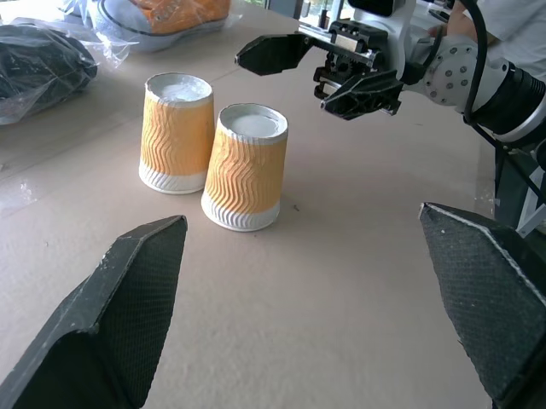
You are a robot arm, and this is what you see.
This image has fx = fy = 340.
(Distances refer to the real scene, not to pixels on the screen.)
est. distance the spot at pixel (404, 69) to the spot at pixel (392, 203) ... 0.127 meters
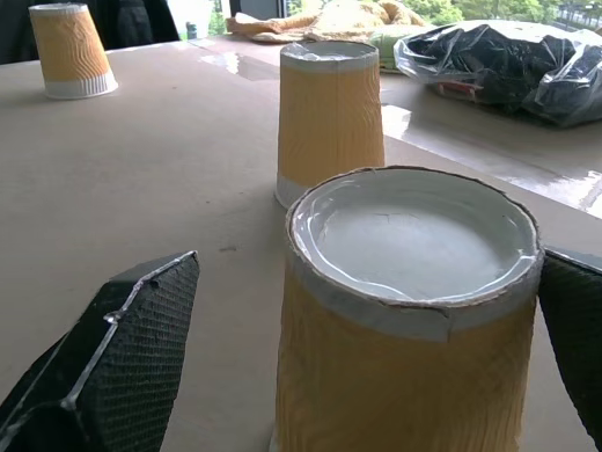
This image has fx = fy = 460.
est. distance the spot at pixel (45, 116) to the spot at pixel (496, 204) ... 0.483 meters
